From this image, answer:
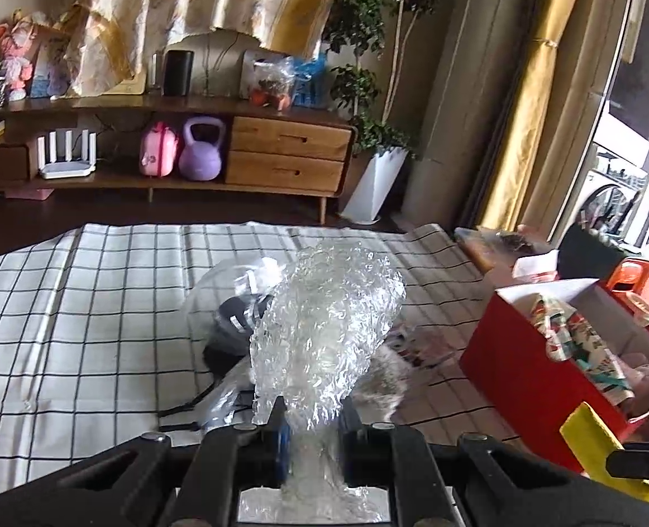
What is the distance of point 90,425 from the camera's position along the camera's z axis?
11.47 inches

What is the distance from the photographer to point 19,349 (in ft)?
1.097

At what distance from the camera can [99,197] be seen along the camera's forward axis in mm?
1678

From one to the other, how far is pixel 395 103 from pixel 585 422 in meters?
1.875

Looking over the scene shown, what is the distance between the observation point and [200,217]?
5.604 feet

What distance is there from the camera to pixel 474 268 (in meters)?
0.685

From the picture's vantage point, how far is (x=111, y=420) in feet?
0.992

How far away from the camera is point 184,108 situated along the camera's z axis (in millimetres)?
1511

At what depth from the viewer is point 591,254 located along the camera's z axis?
0.649 metres

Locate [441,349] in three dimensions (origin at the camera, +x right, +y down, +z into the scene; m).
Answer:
(0.134, 0.097, 0.459)

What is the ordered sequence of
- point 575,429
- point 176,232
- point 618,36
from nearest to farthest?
1. point 575,429
2. point 176,232
3. point 618,36

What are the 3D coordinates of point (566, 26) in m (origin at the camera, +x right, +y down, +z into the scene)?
(1.072, -1.087, 1.416)

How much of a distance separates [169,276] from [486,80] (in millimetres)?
1683

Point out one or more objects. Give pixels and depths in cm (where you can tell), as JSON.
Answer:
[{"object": "wooden sideboard", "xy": [286, 139], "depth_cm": 165.8}, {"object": "yellow cloth", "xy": [602, 446], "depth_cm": 21.1}, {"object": "clear plastic bag", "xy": [234, 320]}, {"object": "checked tablecloth", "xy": [38, 326], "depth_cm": 36.8}]

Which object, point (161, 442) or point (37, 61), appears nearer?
point (161, 442)

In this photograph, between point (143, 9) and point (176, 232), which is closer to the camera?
point (176, 232)

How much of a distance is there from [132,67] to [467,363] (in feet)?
5.532

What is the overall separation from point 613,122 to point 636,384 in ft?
6.212
